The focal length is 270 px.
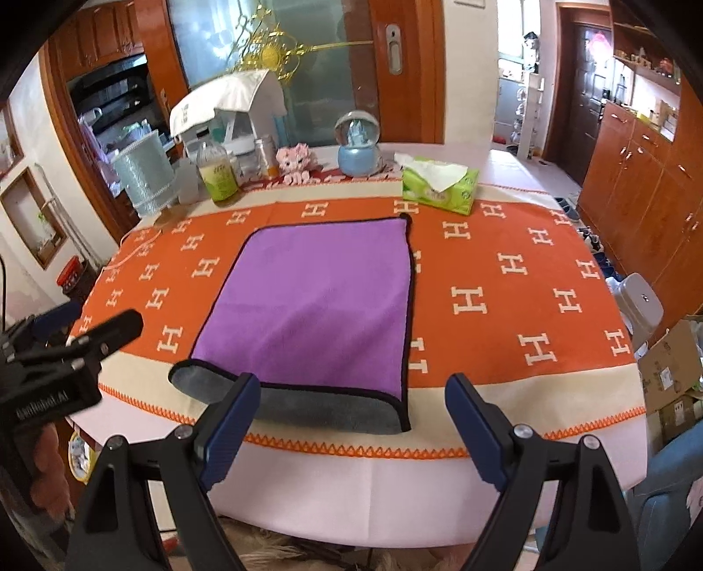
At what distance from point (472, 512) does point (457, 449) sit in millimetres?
75

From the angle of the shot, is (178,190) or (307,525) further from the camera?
(178,190)

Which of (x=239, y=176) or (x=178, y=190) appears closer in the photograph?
(x=178, y=190)

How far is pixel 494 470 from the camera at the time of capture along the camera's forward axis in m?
0.068

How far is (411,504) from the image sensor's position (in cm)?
20.3

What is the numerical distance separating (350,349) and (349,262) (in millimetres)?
142

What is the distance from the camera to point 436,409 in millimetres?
260

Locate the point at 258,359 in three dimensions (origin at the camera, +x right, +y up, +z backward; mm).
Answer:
(-116, -71, -312)

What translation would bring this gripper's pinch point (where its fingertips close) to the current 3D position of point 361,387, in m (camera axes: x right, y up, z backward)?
(0.009, -0.055, -0.151)

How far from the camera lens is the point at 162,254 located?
49.0cm

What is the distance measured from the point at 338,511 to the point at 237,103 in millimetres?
785

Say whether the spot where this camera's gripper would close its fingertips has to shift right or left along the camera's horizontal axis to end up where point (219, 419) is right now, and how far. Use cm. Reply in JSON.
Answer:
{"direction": "left", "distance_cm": 5.0}

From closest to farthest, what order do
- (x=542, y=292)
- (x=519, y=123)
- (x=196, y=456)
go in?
1. (x=196, y=456)
2. (x=542, y=292)
3. (x=519, y=123)

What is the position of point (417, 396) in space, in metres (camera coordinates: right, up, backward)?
(0.070, -0.102, -0.271)

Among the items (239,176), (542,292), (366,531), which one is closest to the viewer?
(366,531)

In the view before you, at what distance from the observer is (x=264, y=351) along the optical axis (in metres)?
0.318

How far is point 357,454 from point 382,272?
0.239 meters

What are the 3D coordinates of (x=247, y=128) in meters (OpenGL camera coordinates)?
(-0.281, 0.463, -0.571)

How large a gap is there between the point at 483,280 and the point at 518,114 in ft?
10.017

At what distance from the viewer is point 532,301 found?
323 millimetres

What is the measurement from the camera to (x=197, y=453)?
0.225ft

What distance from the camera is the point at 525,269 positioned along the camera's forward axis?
1.178 ft

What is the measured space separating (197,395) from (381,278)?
287mm

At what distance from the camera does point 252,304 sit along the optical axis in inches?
14.38

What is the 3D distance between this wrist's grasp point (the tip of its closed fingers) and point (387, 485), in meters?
0.172

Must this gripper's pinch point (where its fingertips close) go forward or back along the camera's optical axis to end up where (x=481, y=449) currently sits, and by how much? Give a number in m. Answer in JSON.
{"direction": "back", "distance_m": 0.048}

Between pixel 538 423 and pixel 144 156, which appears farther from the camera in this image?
pixel 144 156
